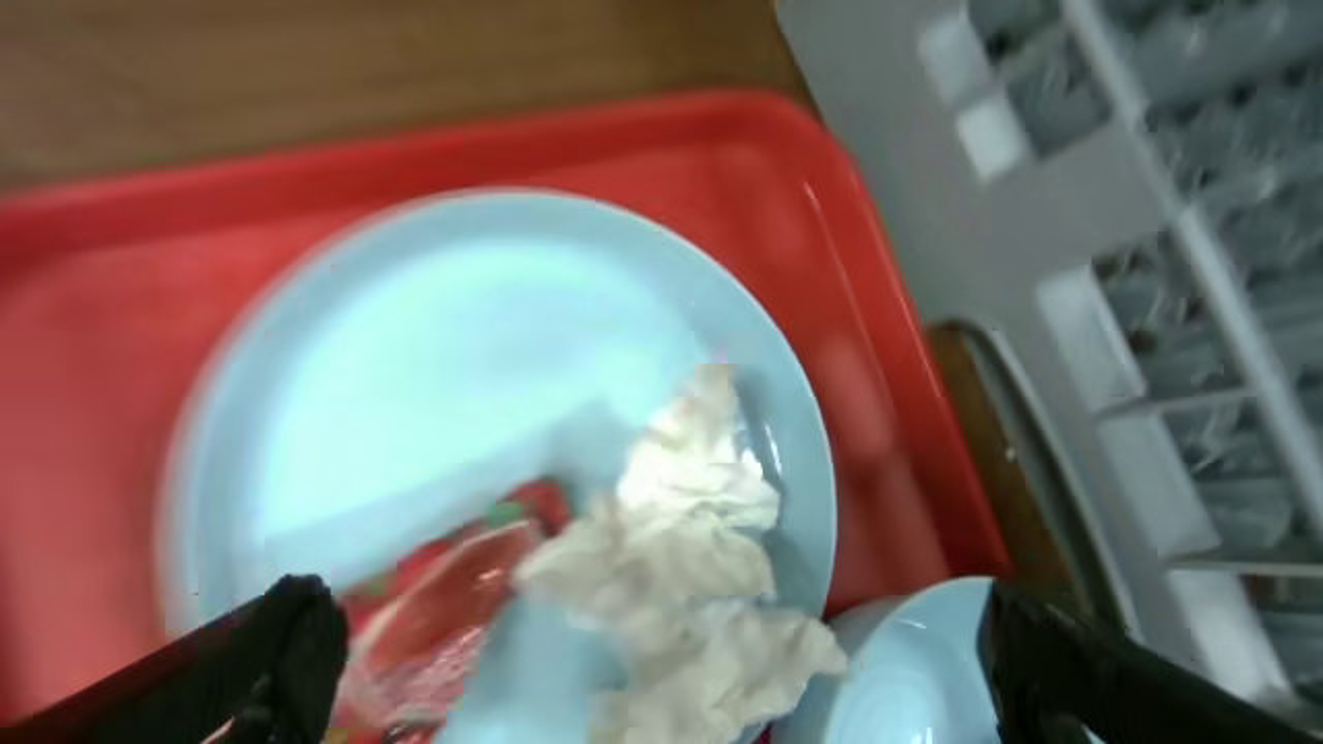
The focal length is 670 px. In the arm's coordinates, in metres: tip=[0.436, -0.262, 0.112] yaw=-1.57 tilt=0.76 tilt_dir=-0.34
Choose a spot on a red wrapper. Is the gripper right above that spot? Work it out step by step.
Red wrapper: at (447, 600)
Where the gripper would land: (552, 577)
Error right in the picture: about -0.027 m
Error up in the picture: about -0.006 m
Picture right, in the arm's axes = (cos(yaw), sin(yaw)) = (cos(-1.57), sin(-1.57)) = (0.001, -1.000)
Picture up, in the arm's axes = (-sin(yaw), cos(yaw)) = (1.000, 0.001)
Move = error right * picture right + error up * picture up = -0.027 * (0.001, -1.000) + (-0.006) * (1.000, 0.001) = (-0.006, 0.027) m
Target = tip + move = (0.436, -0.262) + (-0.006, 0.027) = (0.430, -0.235) m
Length of the move = sqrt((-0.006)^2 + 0.027^2) = 0.028 m
Lined up (within 0.02 m)? 0.028 >= 0.02, so no
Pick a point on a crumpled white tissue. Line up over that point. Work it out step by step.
Crumpled white tissue: at (693, 559)
Where the gripper would land: (552, 577)
Error right in the picture: about 0.041 m
Error up in the picture: about 0.005 m
Picture right, in the arm's axes = (cos(yaw), sin(yaw)) = (cos(-1.57), sin(-1.57)) = (0.001, -1.000)
Picture up, in the arm's axes = (-sin(yaw), cos(yaw)) = (1.000, 0.001)
Move = error right * picture right + error up * picture up = 0.041 * (0.001, -1.000) + 0.005 * (1.000, 0.001) = (0.005, -0.041) m
Target = tip + move = (0.436, -0.262) + (0.005, -0.041) = (0.441, -0.303) m
Length of the move = sqrt(0.005^2 + (-0.041)^2) = 0.041 m
Lined up before moving (within 0.02 m)? 0.041 >= 0.02, so no
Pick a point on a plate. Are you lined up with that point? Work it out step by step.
Plate: at (457, 373)
Where the gripper would land: (552, 577)
Error right in the picture: about -0.029 m
Error up in the picture: about 0.060 m
Picture right, in the arm's axes = (cos(yaw), sin(yaw)) = (cos(-1.57), sin(-1.57)) = (0.001, -1.000)
Picture up, in the arm's axes = (-sin(yaw), cos(yaw)) = (1.000, 0.001)
Move = error right * picture right + error up * picture up = -0.029 * (0.001, -1.000) + 0.060 * (1.000, 0.001) = (0.060, 0.029) m
Target = tip + move = (0.436, -0.262) + (0.060, 0.029) = (0.496, -0.233) m
Length of the move = sqrt(0.060^2 + 0.029^2) = 0.067 m
Lined up (within 0.02 m)? 0.067 >= 0.02, so no
